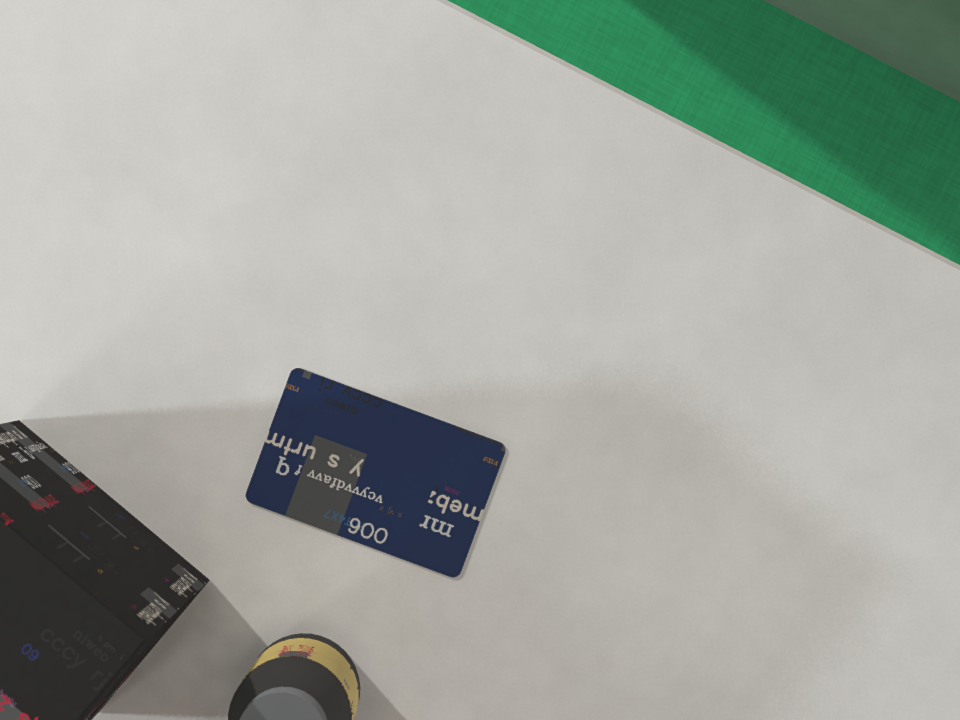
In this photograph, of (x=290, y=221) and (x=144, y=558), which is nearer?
(x=144, y=558)

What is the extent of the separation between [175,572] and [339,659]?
68mm

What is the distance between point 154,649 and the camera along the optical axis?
3.017 ft

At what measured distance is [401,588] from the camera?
919 millimetres

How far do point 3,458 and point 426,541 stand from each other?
0.17 meters

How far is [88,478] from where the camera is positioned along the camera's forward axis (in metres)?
0.92

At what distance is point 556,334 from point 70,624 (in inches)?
9.79

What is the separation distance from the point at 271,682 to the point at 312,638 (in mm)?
76

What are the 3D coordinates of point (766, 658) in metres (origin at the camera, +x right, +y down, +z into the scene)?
(0.108, 0.112, 0.920)

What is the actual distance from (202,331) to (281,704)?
16.8 cm

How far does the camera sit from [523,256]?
36.13 inches

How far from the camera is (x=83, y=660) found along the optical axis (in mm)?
744

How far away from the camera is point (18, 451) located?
2.823 ft

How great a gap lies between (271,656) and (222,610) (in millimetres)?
60

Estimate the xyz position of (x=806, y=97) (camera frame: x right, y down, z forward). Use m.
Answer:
(0.236, -0.190, 1.773)

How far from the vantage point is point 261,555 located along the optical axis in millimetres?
919

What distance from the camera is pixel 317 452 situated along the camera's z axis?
91.8 centimetres

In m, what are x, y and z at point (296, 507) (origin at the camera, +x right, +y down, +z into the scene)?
(-0.069, 0.055, 0.918)

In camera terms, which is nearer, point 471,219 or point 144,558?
point 144,558

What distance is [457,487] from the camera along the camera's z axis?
0.92 metres
